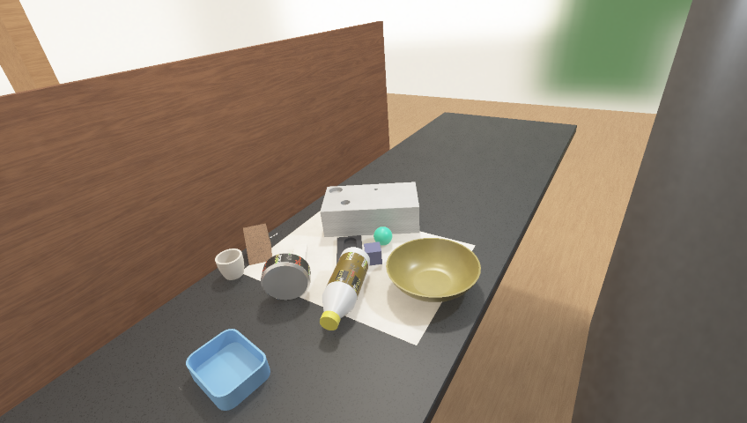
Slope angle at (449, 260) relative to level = 43°
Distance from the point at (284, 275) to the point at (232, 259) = 6.9 inches
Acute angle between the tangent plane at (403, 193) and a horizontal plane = 0°
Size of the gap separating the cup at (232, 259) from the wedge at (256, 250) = 0.6 inches
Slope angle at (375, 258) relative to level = 90°
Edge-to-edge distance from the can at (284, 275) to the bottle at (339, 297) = 1.3 inches
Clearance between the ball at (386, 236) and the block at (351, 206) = 0.6 inches
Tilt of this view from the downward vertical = 59°
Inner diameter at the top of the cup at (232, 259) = 1.7 inches
